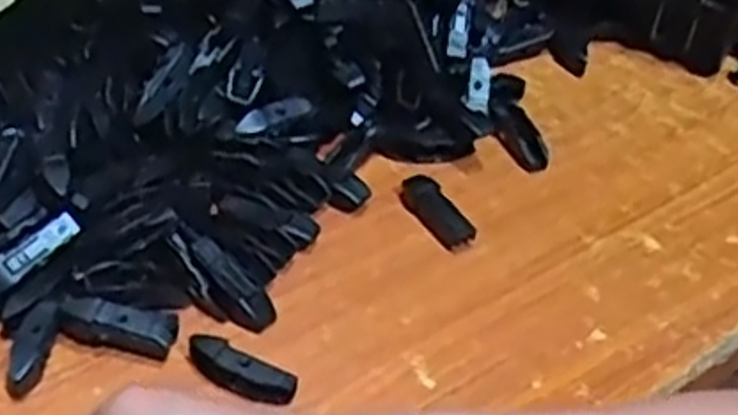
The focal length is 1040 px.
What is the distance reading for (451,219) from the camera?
55.0 cm

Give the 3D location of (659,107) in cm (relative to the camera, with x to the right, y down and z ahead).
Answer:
(17.8, -6.2, 64.8)

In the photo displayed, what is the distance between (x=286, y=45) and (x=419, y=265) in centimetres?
14.7

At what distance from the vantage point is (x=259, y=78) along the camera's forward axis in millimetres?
562

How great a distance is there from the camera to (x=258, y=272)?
0.51 metres

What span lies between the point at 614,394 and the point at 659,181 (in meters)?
0.16

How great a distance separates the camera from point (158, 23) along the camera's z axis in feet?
1.80

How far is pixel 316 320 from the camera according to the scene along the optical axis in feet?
1.64

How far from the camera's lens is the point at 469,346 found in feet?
1.63

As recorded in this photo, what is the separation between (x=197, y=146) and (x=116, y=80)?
0.06m

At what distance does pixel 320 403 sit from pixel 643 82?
32.7cm

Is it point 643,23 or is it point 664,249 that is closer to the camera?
point 664,249

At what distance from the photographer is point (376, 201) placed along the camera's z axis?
562mm

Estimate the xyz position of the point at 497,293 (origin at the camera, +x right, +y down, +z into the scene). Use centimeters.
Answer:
(6.5, 4.3, 52.6)

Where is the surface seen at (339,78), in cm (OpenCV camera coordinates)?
(-1.7, -7.3, 58.7)

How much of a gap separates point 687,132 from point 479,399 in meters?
0.25

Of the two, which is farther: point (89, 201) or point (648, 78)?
point (648, 78)

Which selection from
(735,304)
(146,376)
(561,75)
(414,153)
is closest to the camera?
(146,376)

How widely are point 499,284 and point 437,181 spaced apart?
0.243 ft

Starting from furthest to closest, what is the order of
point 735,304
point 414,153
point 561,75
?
point 561,75
point 414,153
point 735,304

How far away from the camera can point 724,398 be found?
0.36 metres

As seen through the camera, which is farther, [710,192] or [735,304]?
[710,192]

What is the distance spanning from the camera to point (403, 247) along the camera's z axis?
54.2cm
